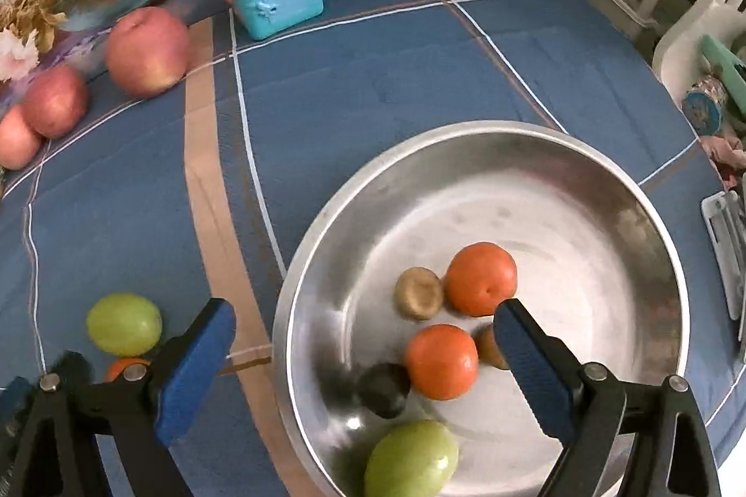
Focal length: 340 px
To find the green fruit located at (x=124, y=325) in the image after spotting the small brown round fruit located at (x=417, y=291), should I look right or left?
left
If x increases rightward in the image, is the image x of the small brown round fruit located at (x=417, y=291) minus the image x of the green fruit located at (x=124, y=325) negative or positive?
positive
